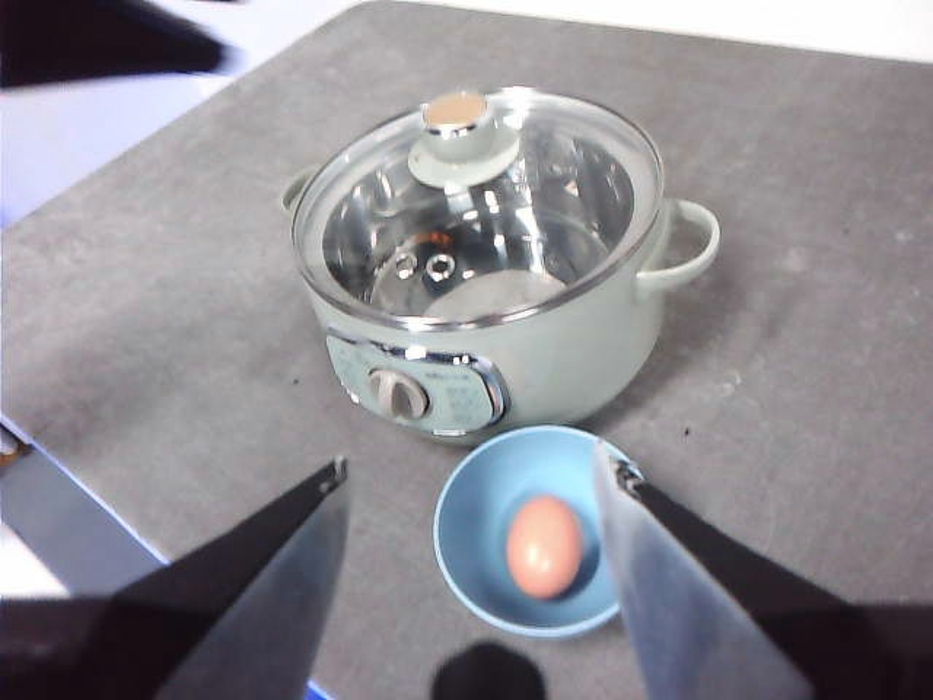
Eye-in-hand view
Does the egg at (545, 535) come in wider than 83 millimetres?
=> No
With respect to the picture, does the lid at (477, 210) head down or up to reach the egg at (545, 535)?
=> Down
